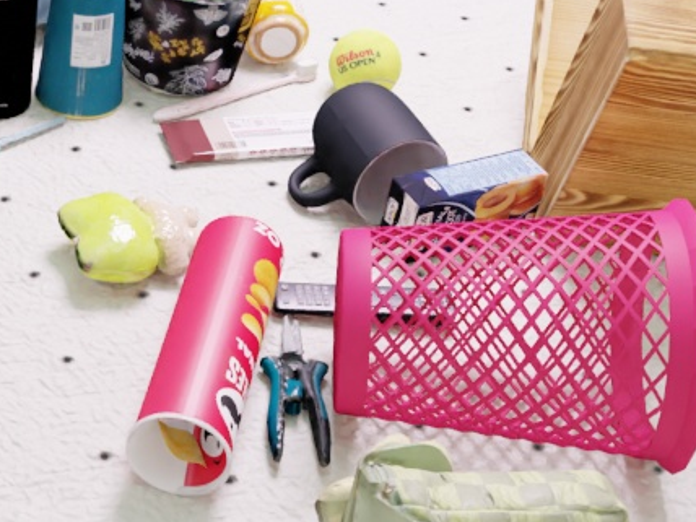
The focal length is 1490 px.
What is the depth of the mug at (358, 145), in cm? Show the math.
Opposite edges: (299, 205), (409, 108)
Physical size across the line of sight ≈ 12.0 cm
Size in pixels = sqrt((409 - 299)^2 + (205 - 108)^2) = 147 px
Depth = focal length * physical size / size in pixels = 1490 * 12.0 / 147 = 121.6 cm
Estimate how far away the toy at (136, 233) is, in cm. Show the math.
Opposite edges: (58, 224), (198, 224)
Physical size across the line of sight ≈ 10.6 cm
Size in pixels = 198 - 58 = 140 px
Depth = focal length * physical size / size in pixels = 1490 * 10.6 / 140 = 112.8 cm
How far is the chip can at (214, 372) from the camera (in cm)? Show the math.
Opposite edges: (244, 216), (167, 492)
Physical size across the line of sight ≈ 19.8 cm
Size in pixels = sqrt((244 - 167)^2 + (492 - 216)^2) = 287 px
Depth = focal length * physical size / size in pixels = 1490 * 19.8 / 287 = 102.8 cm
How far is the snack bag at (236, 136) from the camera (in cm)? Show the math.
Opposite edges: (163, 142), (312, 132)
Physical size across the line of sight ≈ 12.8 cm
Size in pixels = sqrt((312 - 163)^2 + (142 - 132)^2) = 149 px
Depth = focal length * physical size / size in pixels = 1490 * 12.8 / 149 = 128.0 cm
